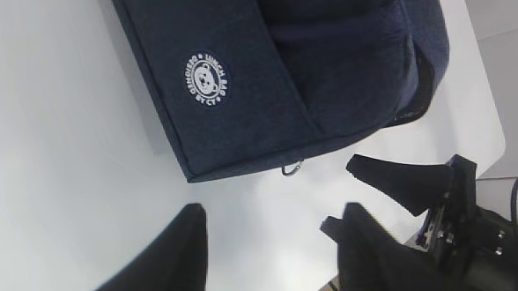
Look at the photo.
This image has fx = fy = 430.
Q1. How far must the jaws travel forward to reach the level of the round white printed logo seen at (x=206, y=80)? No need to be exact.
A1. 0.16 m.

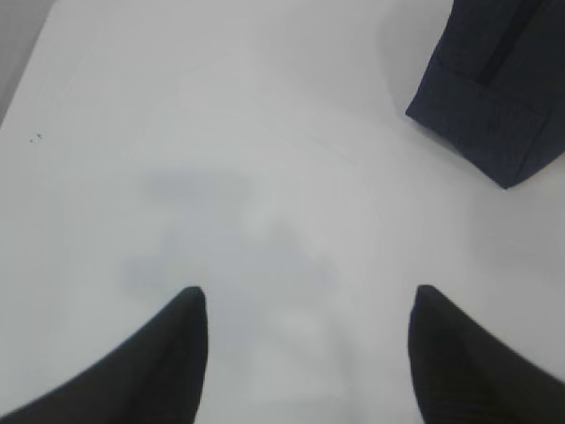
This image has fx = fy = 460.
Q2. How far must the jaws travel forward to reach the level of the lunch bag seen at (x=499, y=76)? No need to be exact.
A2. 0.26 m.

